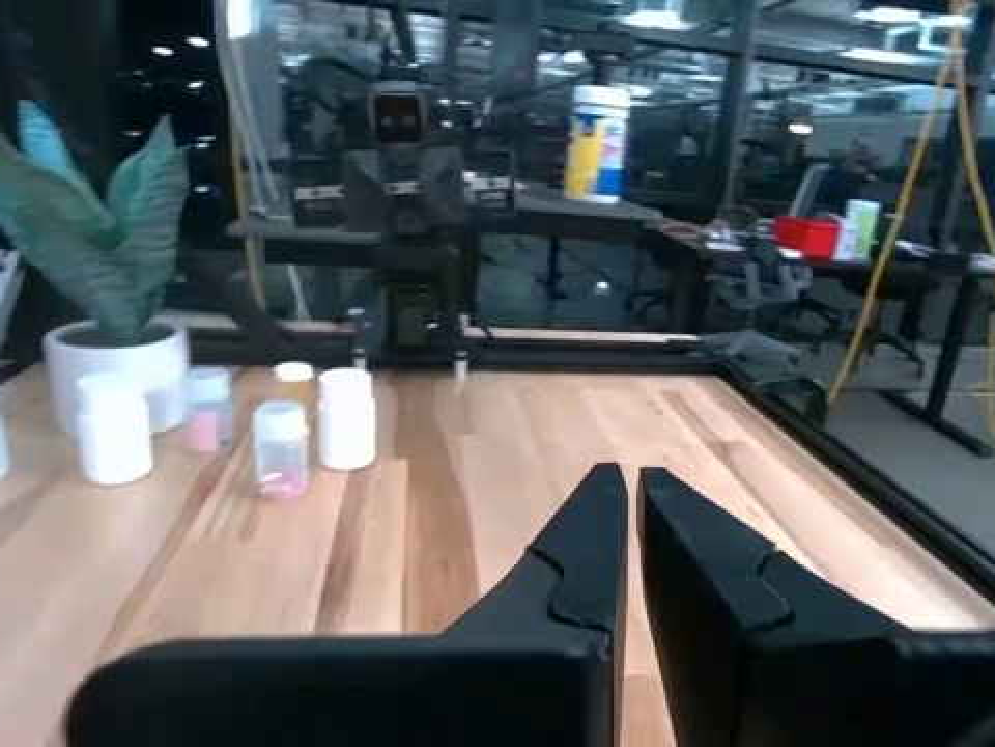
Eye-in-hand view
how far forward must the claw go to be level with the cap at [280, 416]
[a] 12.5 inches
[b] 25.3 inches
[a] 12.5 inches
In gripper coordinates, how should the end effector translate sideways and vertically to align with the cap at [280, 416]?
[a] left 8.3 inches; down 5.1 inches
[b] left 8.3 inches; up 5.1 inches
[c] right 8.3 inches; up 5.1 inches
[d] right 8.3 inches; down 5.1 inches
[a] left 8.3 inches; down 5.1 inches
